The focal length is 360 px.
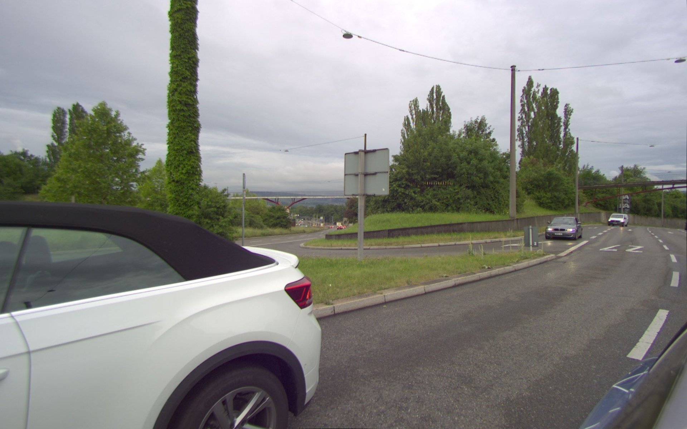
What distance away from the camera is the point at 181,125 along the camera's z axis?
1255 centimetres

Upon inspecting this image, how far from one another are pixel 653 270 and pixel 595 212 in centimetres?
5658

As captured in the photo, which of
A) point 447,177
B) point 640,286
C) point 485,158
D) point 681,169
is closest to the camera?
point 640,286

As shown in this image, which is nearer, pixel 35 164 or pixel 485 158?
pixel 485 158

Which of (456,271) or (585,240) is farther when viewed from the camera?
(585,240)

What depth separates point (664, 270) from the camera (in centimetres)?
989

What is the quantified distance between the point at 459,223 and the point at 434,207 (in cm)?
769

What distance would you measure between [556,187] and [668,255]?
34.1 meters

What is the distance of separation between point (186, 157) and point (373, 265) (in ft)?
25.7

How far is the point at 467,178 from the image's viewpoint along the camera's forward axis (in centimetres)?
3045

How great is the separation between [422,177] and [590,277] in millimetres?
24567

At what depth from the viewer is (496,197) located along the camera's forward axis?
30949mm

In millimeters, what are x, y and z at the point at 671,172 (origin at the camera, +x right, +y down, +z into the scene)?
(54113, -5910, 57766)

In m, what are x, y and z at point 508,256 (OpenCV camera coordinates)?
(5.60, 1.47, 11.73)

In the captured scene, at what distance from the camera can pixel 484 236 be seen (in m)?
21.2

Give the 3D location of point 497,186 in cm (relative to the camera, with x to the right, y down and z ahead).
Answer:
(1382, -203, 3099)

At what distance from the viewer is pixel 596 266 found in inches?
411

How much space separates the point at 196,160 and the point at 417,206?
74.5ft

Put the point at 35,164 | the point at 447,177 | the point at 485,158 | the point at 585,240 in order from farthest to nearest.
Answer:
the point at 35,164 → the point at 447,177 → the point at 485,158 → the point at 585,240

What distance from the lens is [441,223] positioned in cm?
2323

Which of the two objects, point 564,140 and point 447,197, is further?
point 564,140

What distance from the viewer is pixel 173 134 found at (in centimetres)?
1252

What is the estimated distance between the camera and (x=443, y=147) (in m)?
32.8
